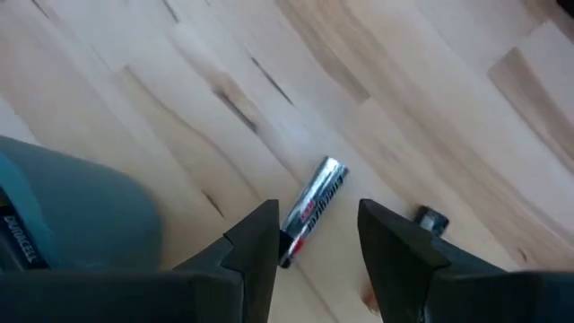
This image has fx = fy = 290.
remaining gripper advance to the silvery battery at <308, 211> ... 0.6 inches
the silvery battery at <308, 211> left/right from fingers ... 0.1 inches left
